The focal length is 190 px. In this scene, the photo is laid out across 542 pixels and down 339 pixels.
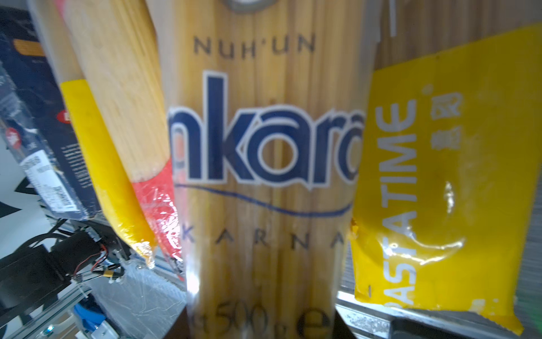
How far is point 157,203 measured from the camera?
5.74 inches

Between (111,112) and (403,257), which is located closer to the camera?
(403,257)

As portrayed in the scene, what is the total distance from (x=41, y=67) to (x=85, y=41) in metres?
0.120

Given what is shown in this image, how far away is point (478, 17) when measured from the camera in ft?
0.217

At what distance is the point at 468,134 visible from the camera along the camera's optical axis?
0.251 feet

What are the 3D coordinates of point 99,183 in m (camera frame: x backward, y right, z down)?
(-0.160, -0.136, 0.010)

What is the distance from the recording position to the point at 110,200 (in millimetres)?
162

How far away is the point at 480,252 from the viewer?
0.090 meters

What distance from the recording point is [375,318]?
0.166 metres

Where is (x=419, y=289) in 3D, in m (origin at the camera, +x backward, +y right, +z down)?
(-0.109, 0.091, 0.063)

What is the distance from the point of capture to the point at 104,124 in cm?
14.8

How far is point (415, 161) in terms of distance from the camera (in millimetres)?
87

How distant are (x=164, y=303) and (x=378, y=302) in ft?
1.369

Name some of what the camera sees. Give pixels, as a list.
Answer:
- Ankara bag (263, 141)

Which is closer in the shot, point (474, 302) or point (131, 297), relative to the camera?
point (474, 302)

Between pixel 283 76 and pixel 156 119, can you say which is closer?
pixel 283 76

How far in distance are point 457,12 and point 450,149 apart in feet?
0.156

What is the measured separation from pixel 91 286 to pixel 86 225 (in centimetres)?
35.0
